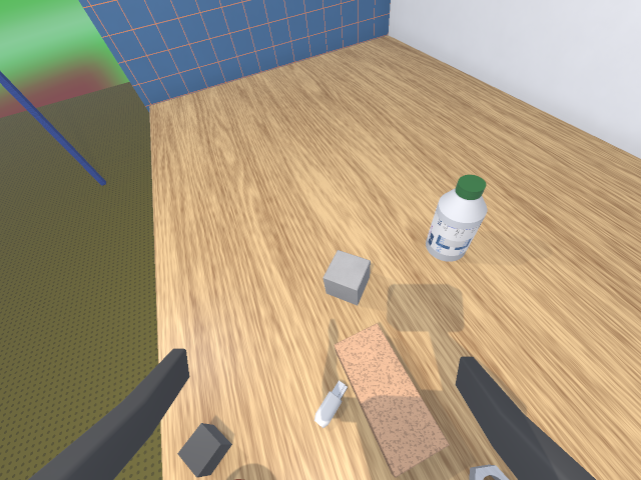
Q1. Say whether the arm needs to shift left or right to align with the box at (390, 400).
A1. right

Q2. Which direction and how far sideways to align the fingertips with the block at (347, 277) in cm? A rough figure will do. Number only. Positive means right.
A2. 3

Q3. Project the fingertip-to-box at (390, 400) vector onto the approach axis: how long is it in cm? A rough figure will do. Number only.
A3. 14

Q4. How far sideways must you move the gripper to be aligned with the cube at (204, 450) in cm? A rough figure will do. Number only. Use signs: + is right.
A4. -12

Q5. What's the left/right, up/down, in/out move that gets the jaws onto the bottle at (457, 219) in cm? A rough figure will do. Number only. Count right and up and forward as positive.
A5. [16, 1, 25]

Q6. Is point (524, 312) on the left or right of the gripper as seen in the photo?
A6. right

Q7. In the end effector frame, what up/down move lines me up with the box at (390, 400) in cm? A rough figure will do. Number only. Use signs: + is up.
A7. -16

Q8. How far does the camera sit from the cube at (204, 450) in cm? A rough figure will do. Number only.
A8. 27

